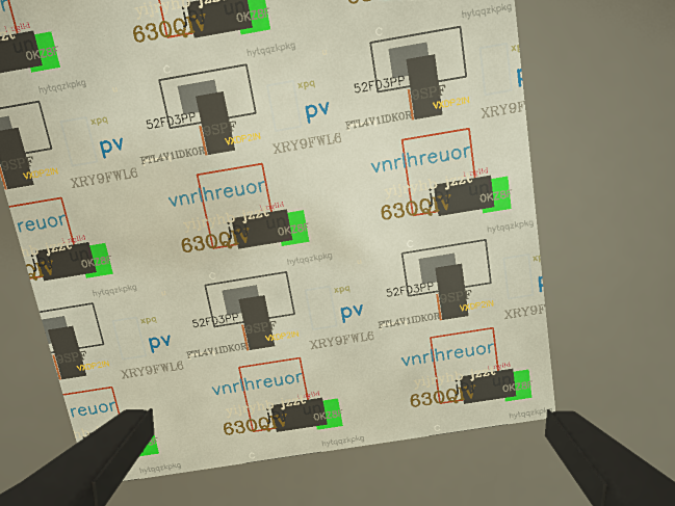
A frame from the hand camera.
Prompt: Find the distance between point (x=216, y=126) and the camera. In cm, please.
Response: about 19.9cm

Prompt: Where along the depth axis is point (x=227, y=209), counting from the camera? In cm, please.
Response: about 20.5cm

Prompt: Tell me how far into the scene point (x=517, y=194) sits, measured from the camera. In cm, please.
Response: about 20.0cm

